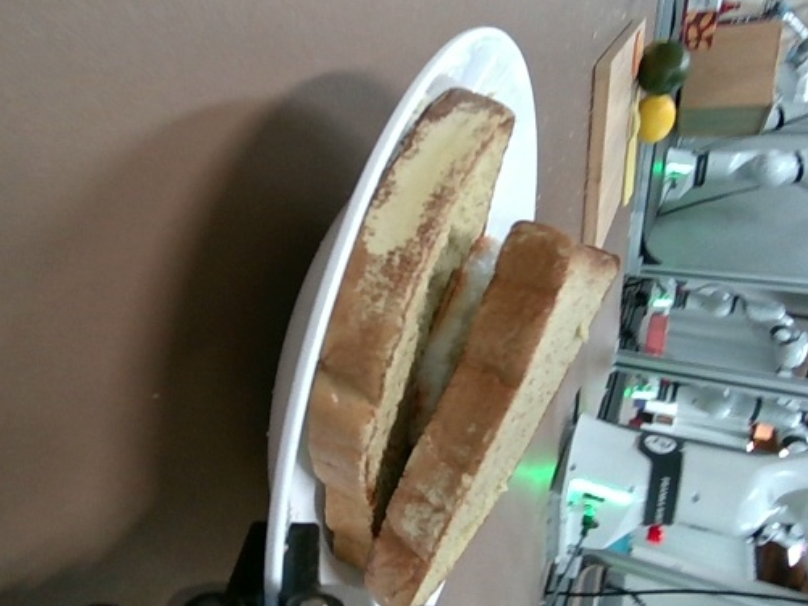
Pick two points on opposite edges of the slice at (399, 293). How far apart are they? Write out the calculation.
Physical size ≈ 11.1 cm
Endpoints: (326, 514), (467, 91)
Size in pixels = √((467 - 326)² + (514 - 91)²) = 446 px
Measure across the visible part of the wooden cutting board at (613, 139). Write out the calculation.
Physical size ≈ 24.7 cm
Endpoints: (606, 236), (621, 34)
Size in pixels = √((621 - 606)² + (236 - 34)²) = 203 px
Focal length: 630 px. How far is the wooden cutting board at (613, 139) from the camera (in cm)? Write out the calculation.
Distance from the camera = focal length · physical size / size in pixels = 630 · 24.7 / 203 = 76.7 cm
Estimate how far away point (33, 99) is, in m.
0.109
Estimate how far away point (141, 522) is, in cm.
14.4
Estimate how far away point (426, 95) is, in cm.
14.7
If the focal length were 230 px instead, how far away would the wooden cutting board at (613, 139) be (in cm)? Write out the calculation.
Distance from the camera = focal length · physical size / size in pixels = 230 · 24.7 / 203 = 28.0 cm
